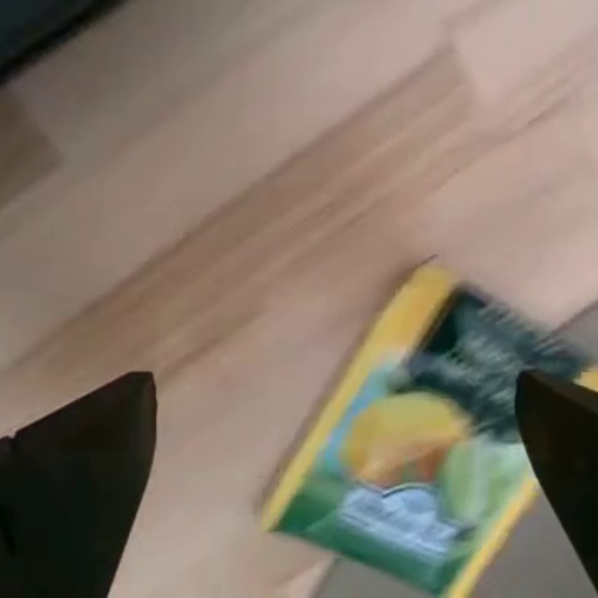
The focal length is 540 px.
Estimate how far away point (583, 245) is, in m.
0.128
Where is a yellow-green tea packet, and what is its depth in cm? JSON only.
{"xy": [439, 436], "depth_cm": 12.8}
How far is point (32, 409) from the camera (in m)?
0.110
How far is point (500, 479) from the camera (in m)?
0.136
